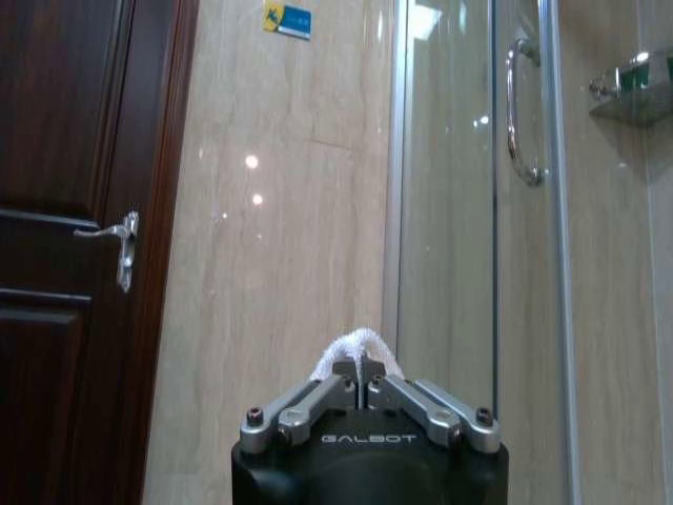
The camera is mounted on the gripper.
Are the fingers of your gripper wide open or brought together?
Brought together
Quick one: the surface at 595,167 or the towel near 358,345, which is farther out from the camera?
the surface at 595,167
I'd like the distance from the camera to the surface at 603,349. Round it.
0.99 metres
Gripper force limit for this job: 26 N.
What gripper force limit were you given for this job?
26 N
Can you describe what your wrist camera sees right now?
I see a room with glossy beige marble-look walls, a dark door with a lever handle on the left, and a glass shower enclosure with a curved handle on the right. My gripper is at the bottom of the view with white textured fabric at its tips. There is also a small blue and yellow sticker high on the wall and a corner shelf at the upper right.
what is distance of the surface at 109,128 to the camera
Round it.
0.86 metres
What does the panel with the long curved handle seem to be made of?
Clear glass
